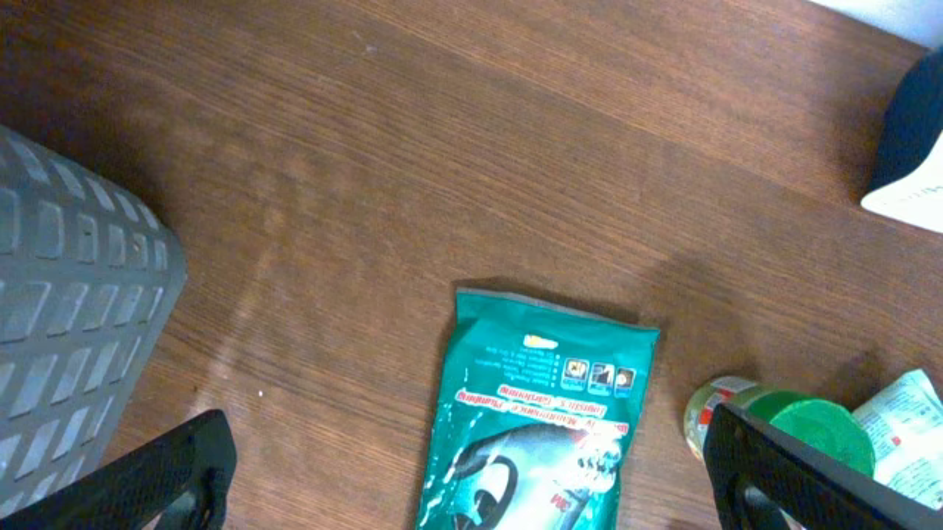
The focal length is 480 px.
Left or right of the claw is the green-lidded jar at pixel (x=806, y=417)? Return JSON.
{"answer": "right"}
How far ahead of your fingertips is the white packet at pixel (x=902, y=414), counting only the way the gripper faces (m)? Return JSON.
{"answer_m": 0.171}
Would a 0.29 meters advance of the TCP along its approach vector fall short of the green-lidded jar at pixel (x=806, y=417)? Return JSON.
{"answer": false}
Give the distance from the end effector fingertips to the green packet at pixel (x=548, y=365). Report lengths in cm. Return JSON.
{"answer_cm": 22.6}
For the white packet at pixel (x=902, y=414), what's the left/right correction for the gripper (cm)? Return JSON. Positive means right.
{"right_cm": 28.8}
